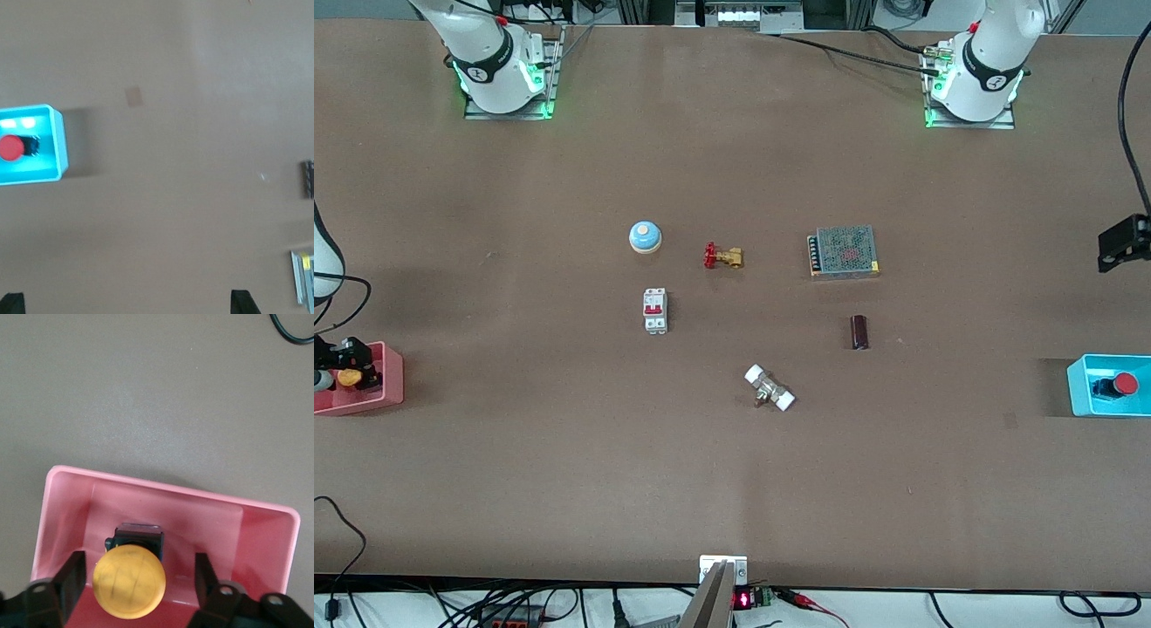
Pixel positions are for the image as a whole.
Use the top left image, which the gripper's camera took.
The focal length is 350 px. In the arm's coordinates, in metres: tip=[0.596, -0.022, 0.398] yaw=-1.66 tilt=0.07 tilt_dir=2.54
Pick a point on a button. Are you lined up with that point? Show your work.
Button: at (10, 147)
Going straight down, the gripper lands at: (154, 168)
Error right in the image ≈ -0.199 m
Error up in the image ≈ 0.045 m
Image right, in the arm's axes = (cos(yaw), sin(yaw)) = (cos(-1.66), sin(-1.66)) = (-0.089, -0.996)
Image up, in the arm's axes = (-sin(yaw), cos(yaw)) = (0.996, -0.089)
Move = error right × image right + error up × image up = -0.199 × (-0.089, -0.996) + 0.045 × (0.996, -0.089) = (0.063, 0.194) m
Target = tip + move = (0.596, -0.022) + (0.063, 0.194) = (0.659, 0.172) m
Distance to move = √(0.063² + 0.194²) = 0.204 m
Lined up (within 0.02 m)? 0.204 ≥ 0.02, so no
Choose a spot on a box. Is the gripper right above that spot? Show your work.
Box: at (14, 180)
Going straight down, the gripper lands at: (154, 168)
Error right in the image ≈ -0.205 m
Error up in the image ≈ -0.005 m
Image right, in the arm's axes = (cos(yaw), sin(yaw)) = (cos(-1.66), sin(-1.66)) = (-0.089, -0.996)
Image up, in the arm's axes = (-sin(yaw), cos(yaw)) = (0.996, -0.089)
Move = error right × image right + error up × image up = -0.205 × (-0.089, -0.996) + (-0.005) × (0.996, -0.089) = (0.013, 0.205) m
Target = tip + move = (0.596, -0.022) + (0.013, 0.205) = (0.609, 0.183) m
Distance to move = √(0.013² + 0.205²) = 0.205 m
Lined up (within 0.02 m)? 0.205 ≥ 0.02, so no
